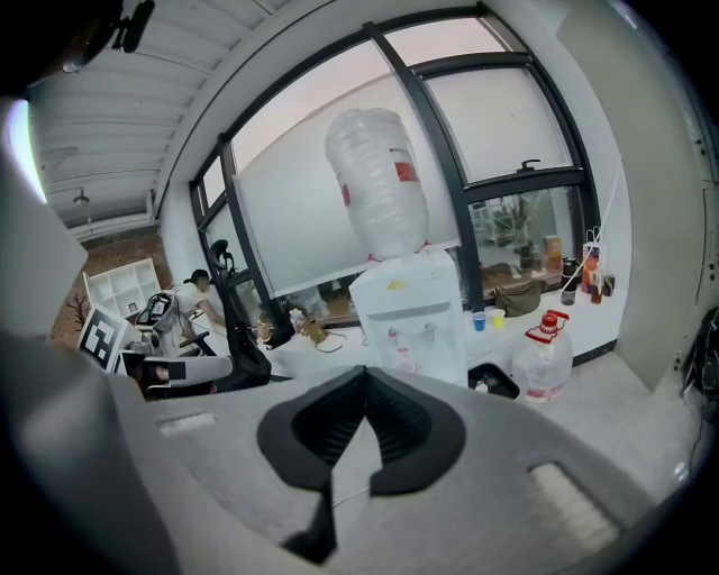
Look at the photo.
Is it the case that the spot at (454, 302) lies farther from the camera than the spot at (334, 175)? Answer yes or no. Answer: no
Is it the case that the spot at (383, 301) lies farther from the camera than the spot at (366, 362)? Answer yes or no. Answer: no
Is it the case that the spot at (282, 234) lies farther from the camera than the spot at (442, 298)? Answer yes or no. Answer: yes
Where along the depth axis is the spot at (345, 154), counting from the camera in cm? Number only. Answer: 41.8
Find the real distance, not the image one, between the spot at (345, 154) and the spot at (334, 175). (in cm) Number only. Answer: 71.7
